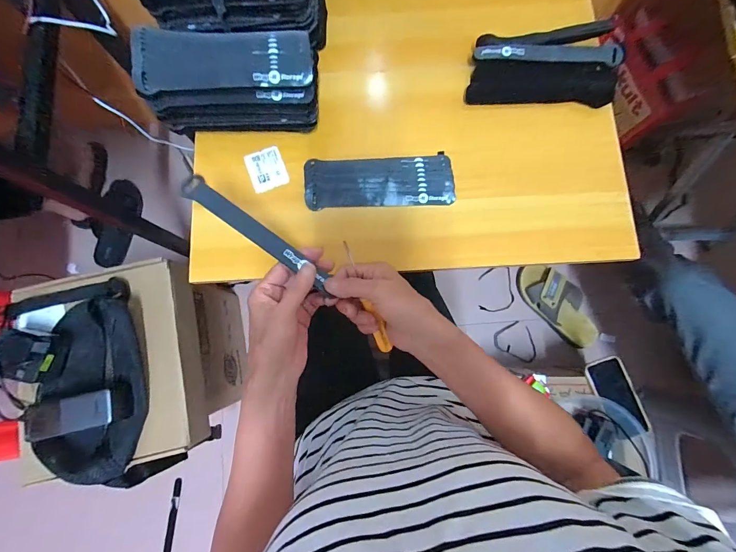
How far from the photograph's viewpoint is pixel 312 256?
32.8 cm

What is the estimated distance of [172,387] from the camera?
55.3cm

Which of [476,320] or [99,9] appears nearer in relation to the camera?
[99,9]

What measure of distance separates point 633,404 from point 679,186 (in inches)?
20.85

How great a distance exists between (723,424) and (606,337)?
0.30 meters

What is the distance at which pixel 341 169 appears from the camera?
1.508 ft

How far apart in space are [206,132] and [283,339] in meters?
0.35

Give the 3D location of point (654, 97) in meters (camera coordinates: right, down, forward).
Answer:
(0.681, -0.423, 0.775)

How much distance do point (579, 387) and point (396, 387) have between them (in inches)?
20.28

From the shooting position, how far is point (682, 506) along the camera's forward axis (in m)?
0.23

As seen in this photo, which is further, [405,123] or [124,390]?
[124,390]

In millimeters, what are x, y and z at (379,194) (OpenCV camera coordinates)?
(17, -112, 452)

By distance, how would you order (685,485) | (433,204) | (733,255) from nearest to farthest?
(433,204) < (685,485) < (733,255)

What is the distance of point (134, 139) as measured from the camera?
0.97 meters

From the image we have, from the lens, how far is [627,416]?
2.079 feet

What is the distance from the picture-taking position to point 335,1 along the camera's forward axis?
1.624 feet

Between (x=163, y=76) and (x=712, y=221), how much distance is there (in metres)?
1.26

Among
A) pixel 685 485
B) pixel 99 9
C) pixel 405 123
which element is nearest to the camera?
pixel 405 123

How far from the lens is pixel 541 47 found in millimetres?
458

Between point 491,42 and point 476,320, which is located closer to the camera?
point 491,42

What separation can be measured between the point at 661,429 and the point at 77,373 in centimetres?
123.8

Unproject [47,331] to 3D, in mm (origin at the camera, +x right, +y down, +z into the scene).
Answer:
(-549, 96, 572)

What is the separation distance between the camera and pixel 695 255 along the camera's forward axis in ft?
3.06
